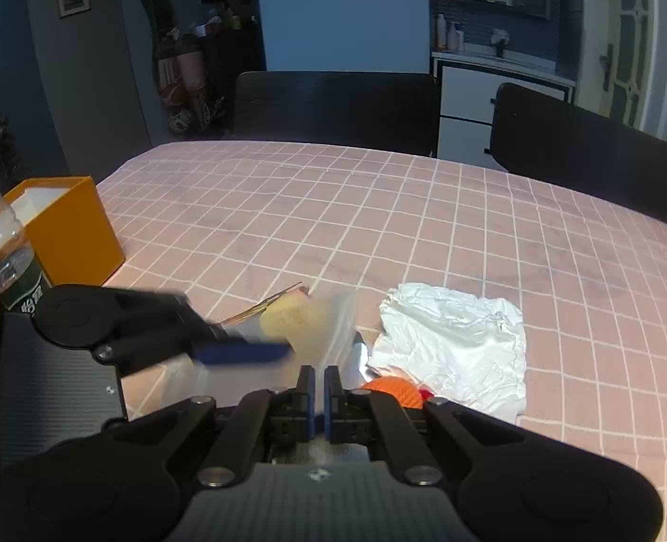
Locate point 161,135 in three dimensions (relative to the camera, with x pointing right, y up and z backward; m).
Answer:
(-1.349, 1.097, -2.434)

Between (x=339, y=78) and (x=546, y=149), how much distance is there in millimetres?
388

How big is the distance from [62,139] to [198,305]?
2.203 m

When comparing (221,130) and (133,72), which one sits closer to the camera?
(133,72)

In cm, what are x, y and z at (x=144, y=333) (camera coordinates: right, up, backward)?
(-8.9, -2.9, -14.9)

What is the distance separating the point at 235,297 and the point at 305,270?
0.072 meters

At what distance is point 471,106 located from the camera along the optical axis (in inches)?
61.90

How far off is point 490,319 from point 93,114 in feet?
8.367

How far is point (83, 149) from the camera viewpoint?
1.794 metres

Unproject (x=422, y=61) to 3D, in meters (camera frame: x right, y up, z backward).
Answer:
(0.433, 1.013, -1.462)

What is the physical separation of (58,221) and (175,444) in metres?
0.327

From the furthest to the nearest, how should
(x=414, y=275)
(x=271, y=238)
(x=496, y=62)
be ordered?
(x=496, y=62) → (x=271, y=238) → (x=414, y=275)

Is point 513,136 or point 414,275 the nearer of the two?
point 414,275

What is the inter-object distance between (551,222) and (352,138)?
36.0 cm

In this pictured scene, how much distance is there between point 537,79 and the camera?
1354 mm

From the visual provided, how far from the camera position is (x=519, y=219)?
40.2 centimetres

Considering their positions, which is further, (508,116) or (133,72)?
(133,72)

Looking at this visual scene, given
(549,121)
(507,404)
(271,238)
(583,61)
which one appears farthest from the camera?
(583,61)

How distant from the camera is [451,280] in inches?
12.76

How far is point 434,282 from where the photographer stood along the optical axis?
324 millimetres

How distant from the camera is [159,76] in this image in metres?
2.268

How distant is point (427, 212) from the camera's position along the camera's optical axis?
0.417 metres

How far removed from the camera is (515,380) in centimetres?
22.0
